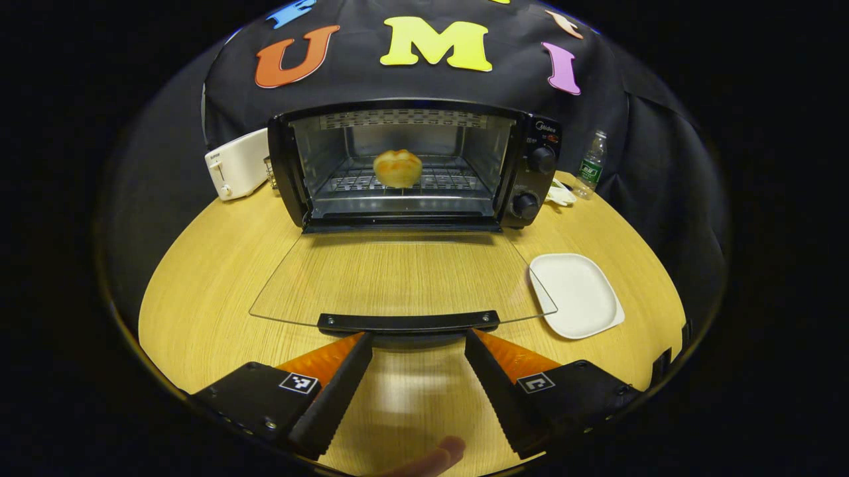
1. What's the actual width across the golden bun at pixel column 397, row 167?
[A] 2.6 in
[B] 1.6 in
[A]
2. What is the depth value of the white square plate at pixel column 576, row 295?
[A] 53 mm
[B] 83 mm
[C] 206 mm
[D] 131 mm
[C]
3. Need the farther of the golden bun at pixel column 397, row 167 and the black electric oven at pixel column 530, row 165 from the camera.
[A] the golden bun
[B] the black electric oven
[A]
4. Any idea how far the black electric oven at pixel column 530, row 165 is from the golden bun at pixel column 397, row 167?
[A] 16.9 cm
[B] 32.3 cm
[A]
